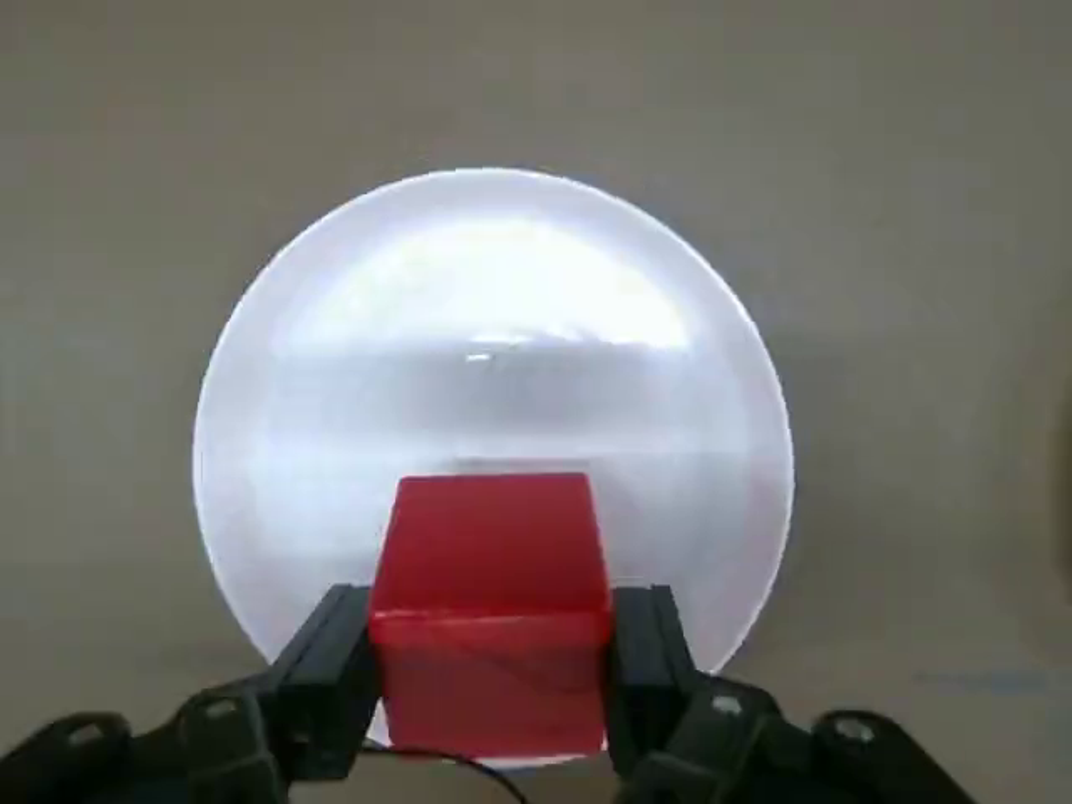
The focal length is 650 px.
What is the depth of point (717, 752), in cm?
8.9
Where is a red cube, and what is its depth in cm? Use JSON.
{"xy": [489, 618], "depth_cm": 12.2}
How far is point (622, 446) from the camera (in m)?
0.204
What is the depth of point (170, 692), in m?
0.229
